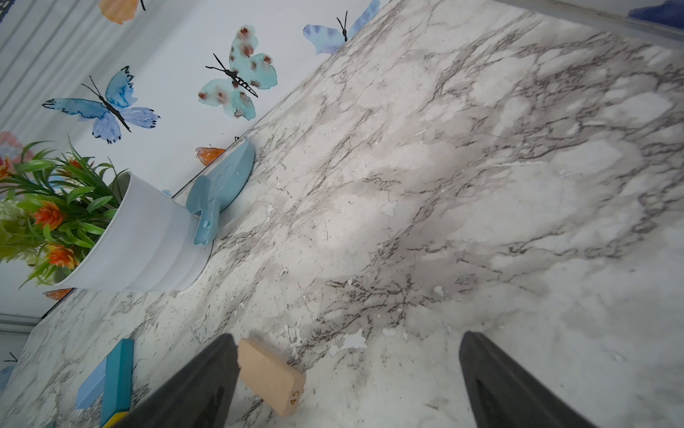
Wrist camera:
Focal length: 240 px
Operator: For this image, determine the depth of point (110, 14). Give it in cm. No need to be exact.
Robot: approximately 33 centimetres
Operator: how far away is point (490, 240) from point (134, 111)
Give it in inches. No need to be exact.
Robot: approximately 22 inches
